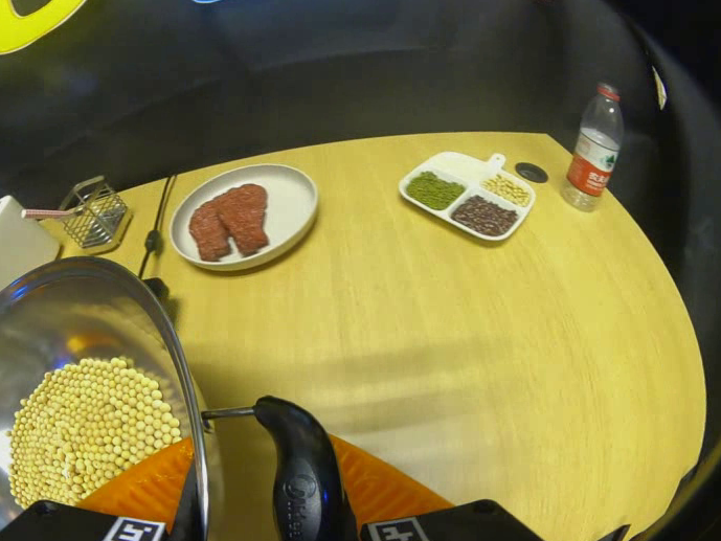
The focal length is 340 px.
From the viewpoint of this photo, the surface at (247, 458) is 226 mm away.
From the look of it, the plate at (288, 195) is 452 mm from the camera.
The distance from the plate at (288, 195) to the wooden table at (481, 352) is 335 mm.
